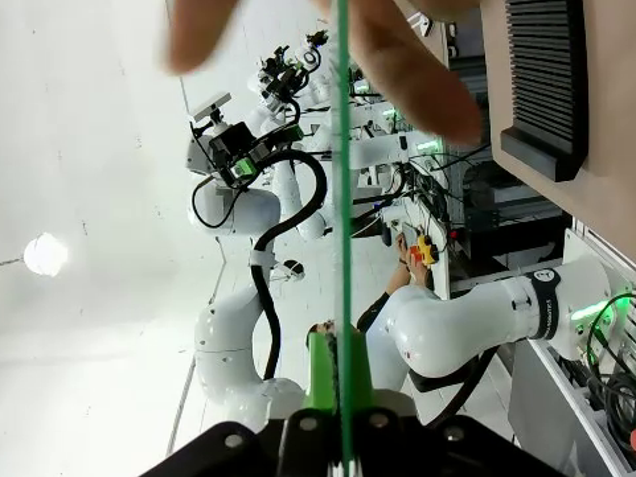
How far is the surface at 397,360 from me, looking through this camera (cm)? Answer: 76.6
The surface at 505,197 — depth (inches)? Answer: 80.2
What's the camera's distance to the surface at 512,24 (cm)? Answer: 60.6
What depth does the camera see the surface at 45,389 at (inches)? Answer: 140.1
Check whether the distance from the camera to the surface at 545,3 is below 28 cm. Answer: no
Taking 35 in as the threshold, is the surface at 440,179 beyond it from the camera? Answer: yes
